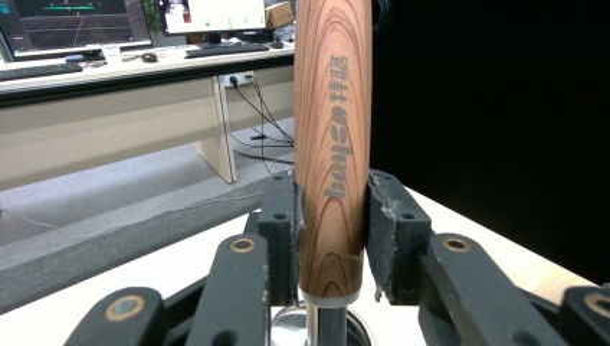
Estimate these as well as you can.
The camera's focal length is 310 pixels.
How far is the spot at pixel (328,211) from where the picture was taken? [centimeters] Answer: 9.6 centimeters
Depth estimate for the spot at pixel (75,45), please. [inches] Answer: 55.6 inches
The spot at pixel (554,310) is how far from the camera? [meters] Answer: 0.064 meters
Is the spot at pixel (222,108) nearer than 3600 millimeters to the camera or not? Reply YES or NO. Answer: YES
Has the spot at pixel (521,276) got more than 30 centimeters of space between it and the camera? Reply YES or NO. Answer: YES
